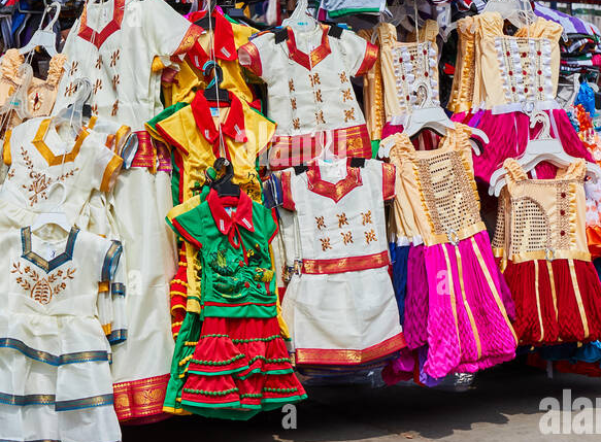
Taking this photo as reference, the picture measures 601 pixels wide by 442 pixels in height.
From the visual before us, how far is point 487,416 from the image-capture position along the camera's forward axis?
18.2 feet

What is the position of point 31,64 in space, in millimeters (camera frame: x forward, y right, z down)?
(5533, -970, -565)

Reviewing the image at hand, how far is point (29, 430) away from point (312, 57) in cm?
154

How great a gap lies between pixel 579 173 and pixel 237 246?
138cm

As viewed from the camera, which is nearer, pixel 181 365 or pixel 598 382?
pixel 181 365

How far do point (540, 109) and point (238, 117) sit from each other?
1214mm

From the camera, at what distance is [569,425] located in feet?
17.8

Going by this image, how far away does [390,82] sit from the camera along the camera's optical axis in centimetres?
538

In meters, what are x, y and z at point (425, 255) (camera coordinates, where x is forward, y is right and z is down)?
(5.27, 0.43, 0.12)

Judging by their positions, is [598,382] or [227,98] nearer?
[227,98]

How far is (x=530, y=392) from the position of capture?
5.93 m

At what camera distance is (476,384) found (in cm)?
605

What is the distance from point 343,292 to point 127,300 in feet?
2.40

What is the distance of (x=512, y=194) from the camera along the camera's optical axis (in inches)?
215

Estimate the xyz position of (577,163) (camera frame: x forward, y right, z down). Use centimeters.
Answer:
(552, 100, -21)

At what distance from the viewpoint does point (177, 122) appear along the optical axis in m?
4.90

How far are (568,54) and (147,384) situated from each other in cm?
212

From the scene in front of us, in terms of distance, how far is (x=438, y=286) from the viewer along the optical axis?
17.2ft

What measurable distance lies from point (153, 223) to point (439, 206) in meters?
1.06

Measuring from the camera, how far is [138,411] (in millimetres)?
4764
